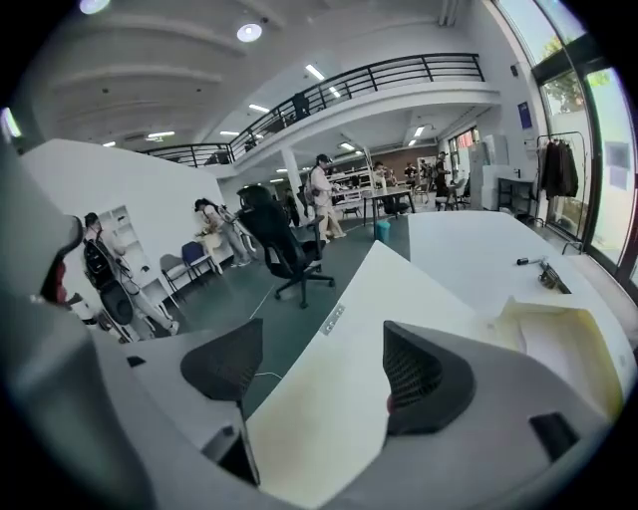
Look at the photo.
### Camera distance of the point at <273, 310>? No need to be exact.
142 centimetres.

### Camera distance of the point at <293, 283>? No need to be exact.
162 centimetres.

### Camera distance of the point at <217, 276>? No need to be exact.
262 centimetres.

### Camera distance of the point at <242, 277>? No need to be exact.
230 centimetres.

